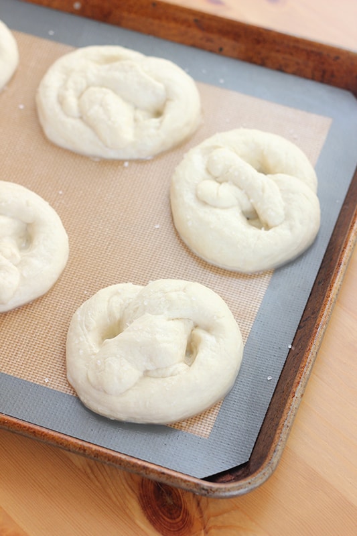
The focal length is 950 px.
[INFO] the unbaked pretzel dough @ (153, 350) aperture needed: 4.3 inches
